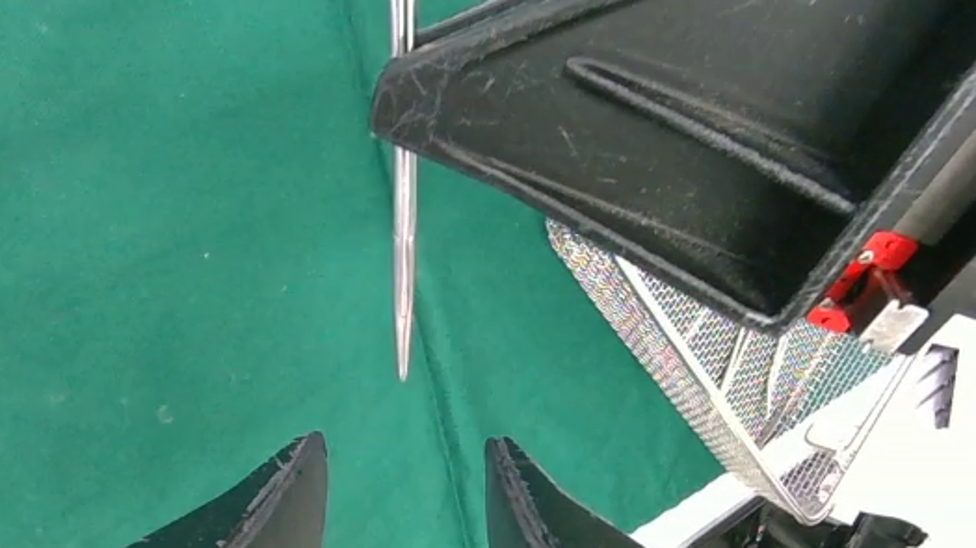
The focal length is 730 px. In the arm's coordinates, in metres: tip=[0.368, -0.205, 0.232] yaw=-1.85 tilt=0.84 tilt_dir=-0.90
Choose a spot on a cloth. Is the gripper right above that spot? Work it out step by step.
Cloth: pixel (116, 197)
Where the gripper would land: (166, 310)
Gap right in the image ≈ -0.017 m
Gap up in the image ≈ 0.049 m
Image right, in the arm's axes = (cos(yaw), sin(yaw)) = (cos(-1.85), sin(-1.85)) = (-0.276, -0.961)
Image up, in the arm's axes = (-sin(yaw), cos(yaw)) = (0.961, -0.276)
Move = gap right · image right + gap up · image up = -0.017 · (-0.276, -0.961) + 0.049 · (0.961, -0.276) = (0.052, 0.003) m
Target = tip + move = (0.368, -0.205) + (0.052, 0.003) = (0.420, -0.202) m
Length of the move = √(0.052² + 0.003²) = 0.052 m
Lined up (within 0.02 m)? 0.052 ≥ 0.02, so no
